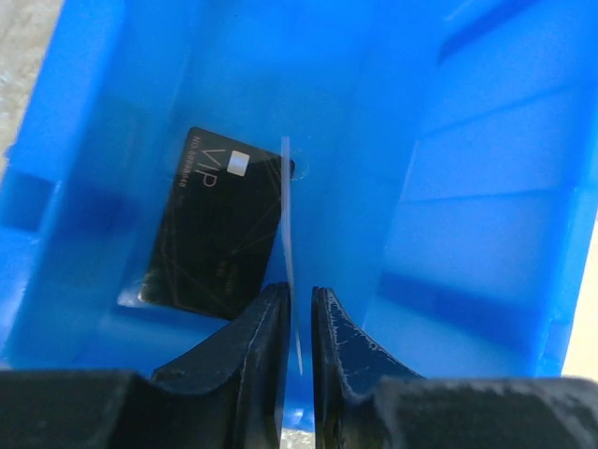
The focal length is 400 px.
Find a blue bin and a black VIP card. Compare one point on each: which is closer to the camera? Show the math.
Blue bin: at (440, 100), depth ~ 21.4 cm
Black VIP card: at (218, 229), depth ~ 19.4 cm
Comparison: 19.4 < 21.4
Answer: black VIP card
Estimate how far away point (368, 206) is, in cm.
21.8
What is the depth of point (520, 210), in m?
0.141
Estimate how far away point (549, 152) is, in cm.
13.6
